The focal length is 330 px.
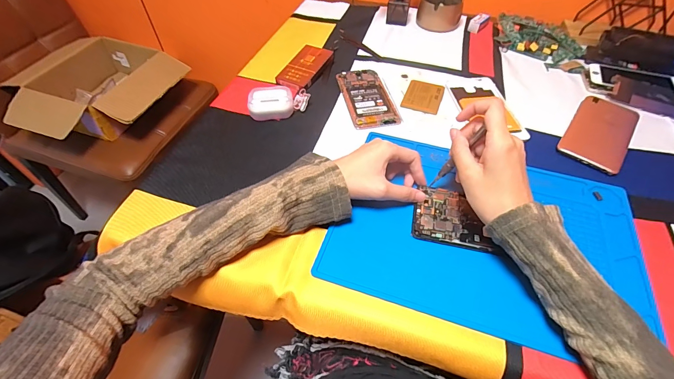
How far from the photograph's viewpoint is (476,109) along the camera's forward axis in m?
0.320

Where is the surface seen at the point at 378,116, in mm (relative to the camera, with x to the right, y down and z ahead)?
(61, -107, 484)

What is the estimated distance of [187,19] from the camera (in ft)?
3.523

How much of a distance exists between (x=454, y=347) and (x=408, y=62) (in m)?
0.474

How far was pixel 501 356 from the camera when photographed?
11.24 inches

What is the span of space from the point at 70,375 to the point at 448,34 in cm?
74.4

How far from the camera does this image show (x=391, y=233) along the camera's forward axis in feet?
1.210

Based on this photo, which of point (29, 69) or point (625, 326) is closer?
point (625, 326)

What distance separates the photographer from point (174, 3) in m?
1.030

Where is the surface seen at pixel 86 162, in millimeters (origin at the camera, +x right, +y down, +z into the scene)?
(-636, -70, 833)

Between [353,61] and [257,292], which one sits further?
[353,61]

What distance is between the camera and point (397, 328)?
0.306 meters

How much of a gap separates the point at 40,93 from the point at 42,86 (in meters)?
0.022

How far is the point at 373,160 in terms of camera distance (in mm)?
361

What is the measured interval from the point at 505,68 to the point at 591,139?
20.3 centimetres

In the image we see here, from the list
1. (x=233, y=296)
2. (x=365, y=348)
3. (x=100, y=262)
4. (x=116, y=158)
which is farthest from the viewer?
(x=116, y=158)

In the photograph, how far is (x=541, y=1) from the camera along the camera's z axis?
700 millimetres

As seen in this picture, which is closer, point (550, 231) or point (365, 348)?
point (550, 231)

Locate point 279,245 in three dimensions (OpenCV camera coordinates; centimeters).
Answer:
(-6.2, 6.1, 35.4)

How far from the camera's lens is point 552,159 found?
1.432ft

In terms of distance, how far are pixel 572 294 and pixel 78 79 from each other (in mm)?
1282

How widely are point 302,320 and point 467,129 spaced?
259mm

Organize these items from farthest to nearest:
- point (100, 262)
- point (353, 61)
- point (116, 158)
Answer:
point (116, 158), point (353, 61), point (100, 262)
